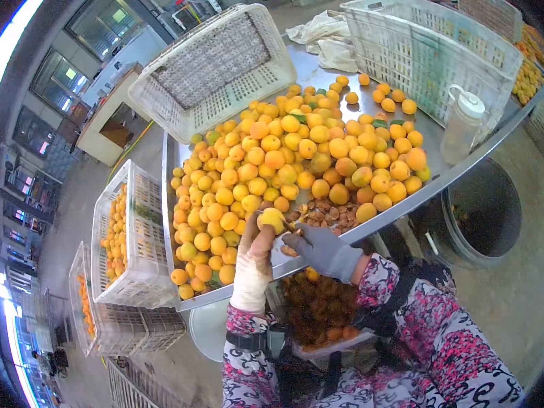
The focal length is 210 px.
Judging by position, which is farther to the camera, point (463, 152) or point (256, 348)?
point (463, 152)

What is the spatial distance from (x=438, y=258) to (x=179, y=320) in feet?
3.821

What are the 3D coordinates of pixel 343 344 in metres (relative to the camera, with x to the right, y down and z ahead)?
(0.175, 0.344, 0.402)

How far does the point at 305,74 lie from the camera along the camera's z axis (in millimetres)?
687

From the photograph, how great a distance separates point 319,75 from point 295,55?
0.739 ft

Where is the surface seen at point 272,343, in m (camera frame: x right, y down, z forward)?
(0.001, 0.226, 0.282)

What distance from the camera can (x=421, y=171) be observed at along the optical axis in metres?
0.361

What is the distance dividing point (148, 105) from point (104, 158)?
1.786m

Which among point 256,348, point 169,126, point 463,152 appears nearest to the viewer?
point 256,348

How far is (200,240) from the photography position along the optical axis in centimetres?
48.9

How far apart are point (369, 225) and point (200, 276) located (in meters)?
0.406

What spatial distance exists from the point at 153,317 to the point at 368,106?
123.0 cm

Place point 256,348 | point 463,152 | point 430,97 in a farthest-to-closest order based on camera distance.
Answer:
1. point 430,97
2. point 463,152
3. point 256,348

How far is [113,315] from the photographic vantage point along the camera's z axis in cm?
56.7

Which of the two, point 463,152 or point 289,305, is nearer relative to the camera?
point 463,152

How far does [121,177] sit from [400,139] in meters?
1.012

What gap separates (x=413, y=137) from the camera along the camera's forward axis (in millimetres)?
393

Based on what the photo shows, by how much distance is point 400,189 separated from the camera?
1.224 feet

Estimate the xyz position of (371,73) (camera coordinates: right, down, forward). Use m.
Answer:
(0.334, -0.438, 0.540)

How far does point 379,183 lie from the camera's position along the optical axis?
373mm

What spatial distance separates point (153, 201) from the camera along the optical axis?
725 mm

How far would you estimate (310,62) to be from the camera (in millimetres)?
712
